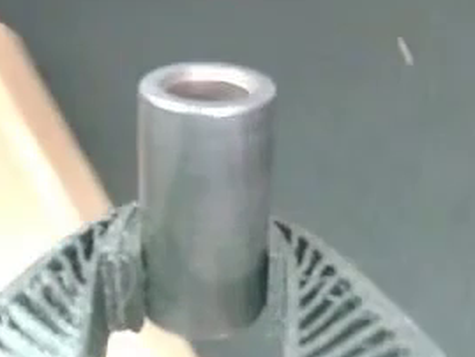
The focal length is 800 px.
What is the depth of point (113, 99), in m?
0.29
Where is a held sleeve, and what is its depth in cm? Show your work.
Pixel: (207, 167)
Endpoints: (138, 201), (269, 201)
Size in pixels = 269 - 138 = 131 px
Physical size ≈ 2.0 cm
Depth = focal length × physical size / size in pixels = 800 × 2.0 / 131 = 12.2 cm
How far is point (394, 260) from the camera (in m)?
0.25
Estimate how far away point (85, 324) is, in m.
0.10
